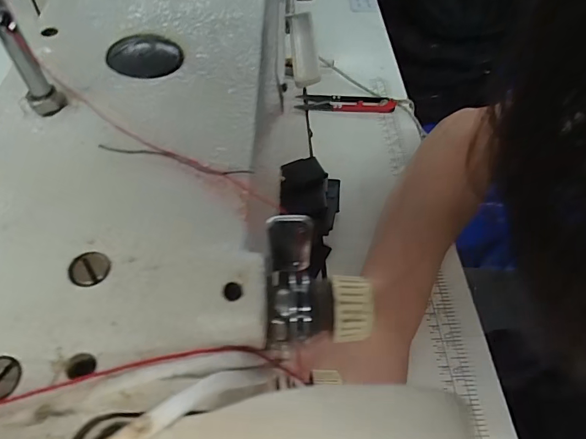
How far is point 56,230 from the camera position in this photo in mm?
86

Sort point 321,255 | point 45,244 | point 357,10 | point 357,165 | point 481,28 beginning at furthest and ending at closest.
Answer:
point 481,28, point 357,10, point 357,165, point 321,255, point 45,244

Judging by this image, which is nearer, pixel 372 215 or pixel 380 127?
pixel 372 215

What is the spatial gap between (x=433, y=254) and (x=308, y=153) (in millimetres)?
176

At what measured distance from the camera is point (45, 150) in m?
0.095

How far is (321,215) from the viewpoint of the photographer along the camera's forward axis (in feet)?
1.043

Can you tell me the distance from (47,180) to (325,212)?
9.44 inches

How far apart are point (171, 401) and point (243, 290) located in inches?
0.92

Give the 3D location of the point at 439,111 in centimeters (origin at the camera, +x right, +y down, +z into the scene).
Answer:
(28.2, -20.7, 79.6)

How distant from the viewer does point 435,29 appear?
710 mm

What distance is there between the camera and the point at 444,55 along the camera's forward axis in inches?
27.56

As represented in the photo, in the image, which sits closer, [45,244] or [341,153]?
[45,244]

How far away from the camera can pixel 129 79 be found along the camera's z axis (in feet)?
0.365

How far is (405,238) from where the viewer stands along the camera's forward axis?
309mm

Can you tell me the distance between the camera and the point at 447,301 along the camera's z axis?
323mm

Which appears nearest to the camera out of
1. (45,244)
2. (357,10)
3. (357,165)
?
(45,244)

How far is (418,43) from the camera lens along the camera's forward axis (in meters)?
0.696

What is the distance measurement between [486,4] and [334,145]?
0.458m

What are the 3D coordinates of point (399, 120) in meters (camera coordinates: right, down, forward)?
(0.112, -0.105, 0.439)

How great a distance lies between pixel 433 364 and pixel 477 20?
60.4 centimetres

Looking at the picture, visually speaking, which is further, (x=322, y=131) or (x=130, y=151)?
(x=322, y=131)

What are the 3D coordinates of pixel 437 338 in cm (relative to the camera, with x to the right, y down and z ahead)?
(10.6, 8.8, 30.5)

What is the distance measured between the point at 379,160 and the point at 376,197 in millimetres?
47
